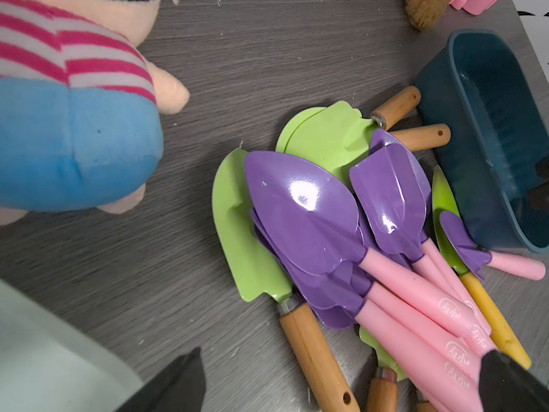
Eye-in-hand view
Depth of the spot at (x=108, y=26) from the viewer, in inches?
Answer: 6.6 inches
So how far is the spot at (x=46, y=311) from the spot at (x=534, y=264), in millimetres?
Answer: 441 millimetres
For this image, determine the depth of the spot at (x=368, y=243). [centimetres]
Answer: 24.6 centimetres
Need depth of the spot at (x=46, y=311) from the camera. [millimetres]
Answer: 180 millimetres
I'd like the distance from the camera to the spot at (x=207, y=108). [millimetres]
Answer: 237 millimetres
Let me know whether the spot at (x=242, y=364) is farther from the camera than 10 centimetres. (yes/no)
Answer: Yes
